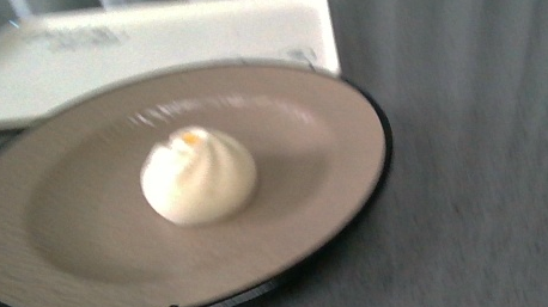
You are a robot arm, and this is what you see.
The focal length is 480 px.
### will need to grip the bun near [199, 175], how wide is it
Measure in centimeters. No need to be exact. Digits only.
6

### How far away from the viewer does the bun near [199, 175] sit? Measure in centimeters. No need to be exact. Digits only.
23

